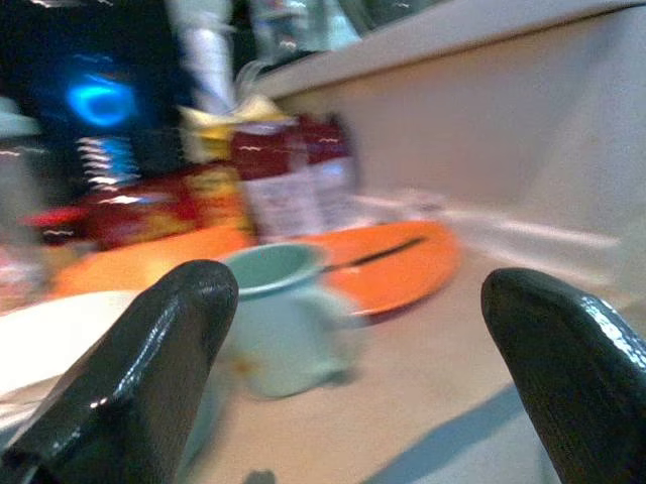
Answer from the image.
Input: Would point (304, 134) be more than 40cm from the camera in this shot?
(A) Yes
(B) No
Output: (A)
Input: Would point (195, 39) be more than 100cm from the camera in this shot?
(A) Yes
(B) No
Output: (B)
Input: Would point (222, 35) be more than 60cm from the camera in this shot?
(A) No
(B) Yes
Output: (B)
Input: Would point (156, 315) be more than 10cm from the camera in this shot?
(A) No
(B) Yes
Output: (A)
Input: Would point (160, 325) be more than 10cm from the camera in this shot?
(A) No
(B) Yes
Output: (A)
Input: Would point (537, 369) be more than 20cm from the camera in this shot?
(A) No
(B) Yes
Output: (A)
